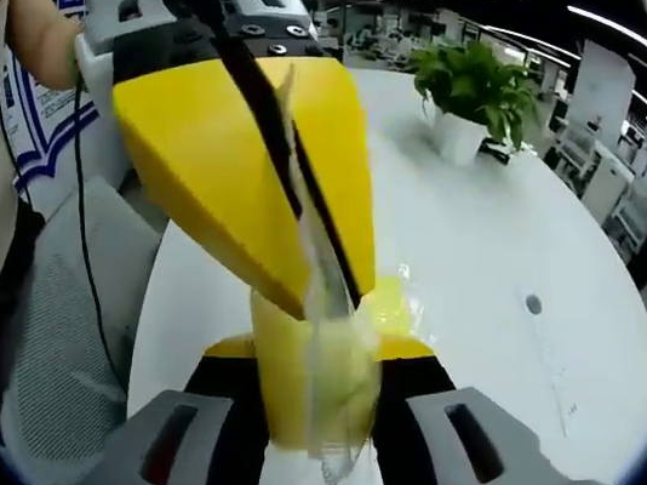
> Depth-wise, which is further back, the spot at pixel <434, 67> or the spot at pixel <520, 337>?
spot at pixel <434, 67>
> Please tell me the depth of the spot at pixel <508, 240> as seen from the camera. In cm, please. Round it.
41
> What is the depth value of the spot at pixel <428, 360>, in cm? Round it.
8
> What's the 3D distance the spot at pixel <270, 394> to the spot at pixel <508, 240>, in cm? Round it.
51
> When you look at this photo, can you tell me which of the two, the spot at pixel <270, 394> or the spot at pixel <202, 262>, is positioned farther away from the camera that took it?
spot at pixel <202, 262>
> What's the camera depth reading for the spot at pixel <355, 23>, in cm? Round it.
416
